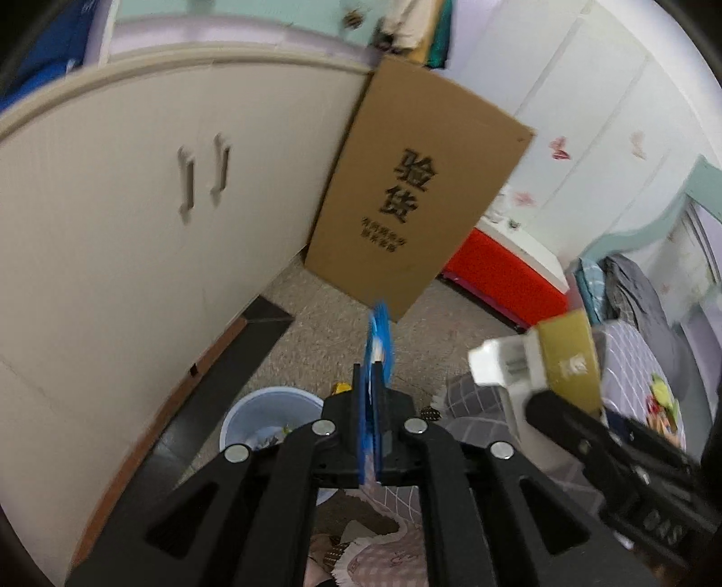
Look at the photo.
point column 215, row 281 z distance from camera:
0.553m
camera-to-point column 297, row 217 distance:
0.798m
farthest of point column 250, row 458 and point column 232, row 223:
point column 232, row 223
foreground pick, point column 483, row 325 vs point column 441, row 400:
point column 441, row 400
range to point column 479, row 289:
1.266m
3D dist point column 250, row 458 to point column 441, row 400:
0.482m
